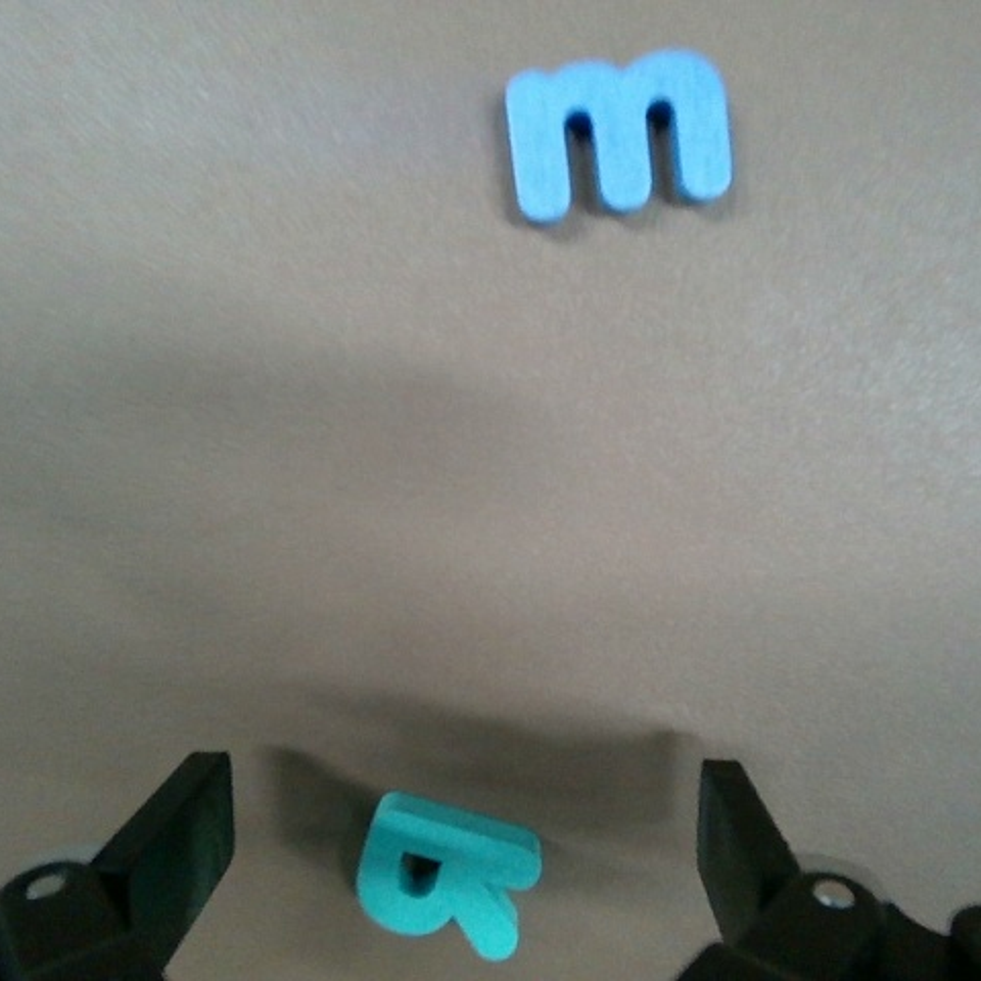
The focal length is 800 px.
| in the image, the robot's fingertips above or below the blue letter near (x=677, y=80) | below |
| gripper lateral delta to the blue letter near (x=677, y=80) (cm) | right: 3.6 |
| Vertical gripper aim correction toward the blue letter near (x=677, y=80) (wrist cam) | up |
